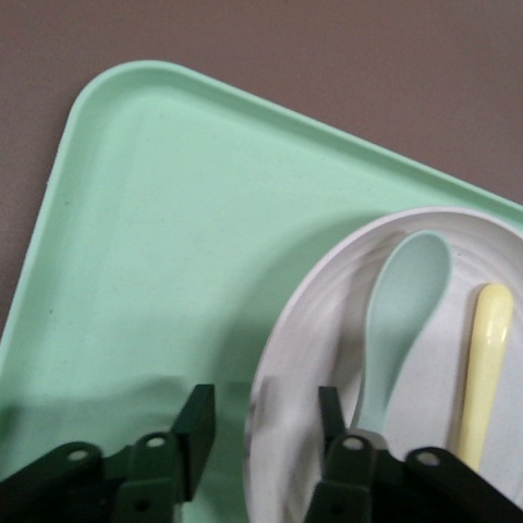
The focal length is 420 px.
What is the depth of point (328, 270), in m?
0.166
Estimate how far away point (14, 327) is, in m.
0.139
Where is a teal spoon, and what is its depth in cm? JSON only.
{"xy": [413, 278], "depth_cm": 18.6}
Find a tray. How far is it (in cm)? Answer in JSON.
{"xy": [197, 196], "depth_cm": 17.5}
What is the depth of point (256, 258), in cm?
18.3
